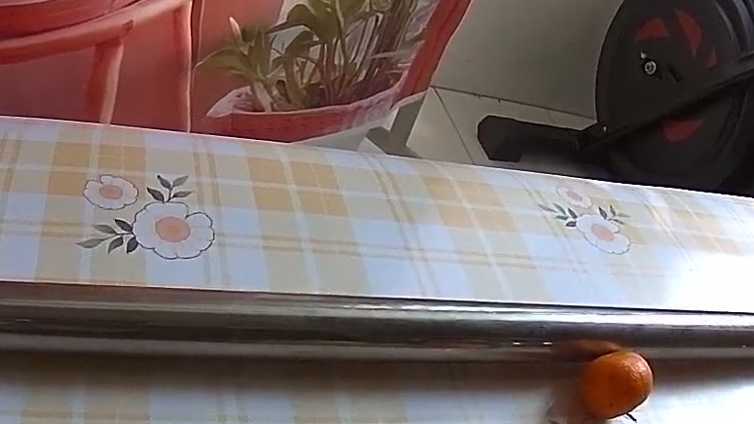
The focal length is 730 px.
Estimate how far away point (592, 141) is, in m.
1.331
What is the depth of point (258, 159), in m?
0.397
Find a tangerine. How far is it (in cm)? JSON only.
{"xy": [616, 380], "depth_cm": 30.1}
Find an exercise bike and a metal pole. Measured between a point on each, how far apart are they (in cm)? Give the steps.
Exercise bike: pixel (707, 52), depth: about 106.7 cm
Metal pole: pixel (470, 323), depth: about 30.4 cm
Difference across the image: about 77.6 cm
Depth difference = 106.7 - 30.4 = 76.3 cm
Distance = sqrt(difference across the image^2 + depth difference^2) = sqrt(77.6^2 + 76.3^2) = 108.8 cm
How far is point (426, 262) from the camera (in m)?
0.367
